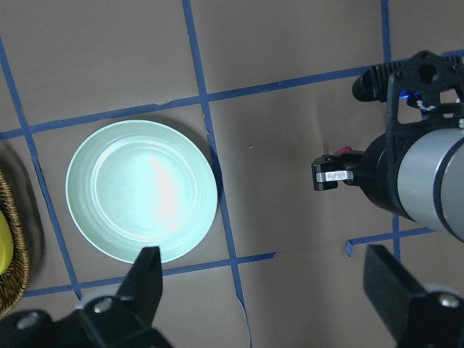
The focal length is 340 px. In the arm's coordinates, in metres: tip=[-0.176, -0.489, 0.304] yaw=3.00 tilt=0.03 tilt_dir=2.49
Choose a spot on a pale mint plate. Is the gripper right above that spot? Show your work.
Pale mint plate: at (141, 184)
Spot straight below the gripper: (244, 151)
Offset right in the image ≈ -0.140 m
Offset up in the image ≈ -0.042 m
Image right, in the arm's axes = (cos(yaw), sin(yaw)) = (cos(3.00), sin(3.00)) = (-0.990, 0.141)
Image up, in the arm's axes = (-sin(yaw), cos(yaw)) = (-0.141, -0.990)
Move = offset right · image right + offset up · image up = -0.140 · (-0.990, 0.141) + (-0.042) · (-0.141, -0.990) = (0.145, 0.022) m
New position = tip + move = (-0.176, -0.489) + (0.145, 0.022) = (-0.031, -0.467) m
Distance to move = √(0.145² + 0.022²) = 0.147 m
Lined up (within 0.02 m)? 0.147 ≥ 0.02, so no
